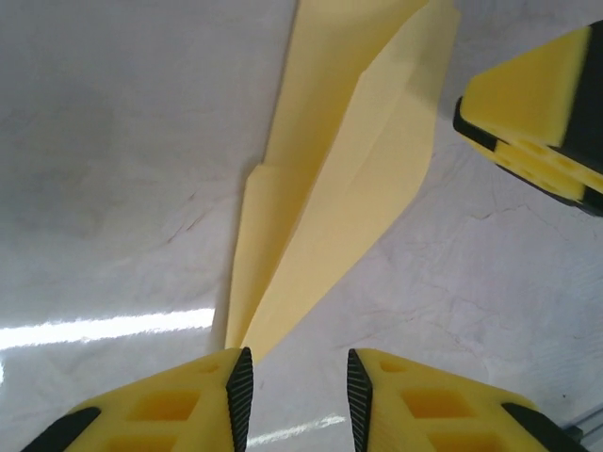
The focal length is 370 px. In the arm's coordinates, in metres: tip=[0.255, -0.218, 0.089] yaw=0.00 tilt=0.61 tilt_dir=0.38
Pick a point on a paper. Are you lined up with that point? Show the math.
Paper: pixel (349, 154)
Where the gripper would land, going straight down: (201, 277)
Gap right in the image: about 0.073 m
Gap up in the image: about 0.047 m
Image right, in the arm's axes = (cos(yaw), sin(yaw)) = (cos(0.00), sin(0.00)) = (1.000, 0.000)
Image up, in the arm's axes = (-sin(yaw), cos(yaw)) = (0.000, 1.000)
Move = gap right * image right + gap up * image up = 0.073 * (1.000, 0.000) + 0.047 * (0.000, 1.000) = (0.073, 0.047) m
New position = tip + move = (0.255, -0.218) + (0.073, 0.047) = (0.328, -0.171) m
Length of the move = sqrt(0.073^2 + 0.047^2) = 0.087 m
Lined up (within 0.02 m)? 0.087 >= 0.02, so no
